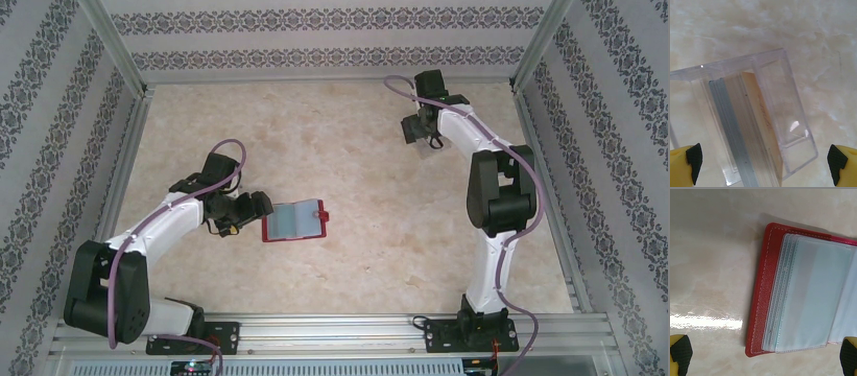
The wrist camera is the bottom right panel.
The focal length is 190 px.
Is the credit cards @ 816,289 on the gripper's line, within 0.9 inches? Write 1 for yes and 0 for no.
0

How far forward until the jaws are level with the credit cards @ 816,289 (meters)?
0.060 meters.

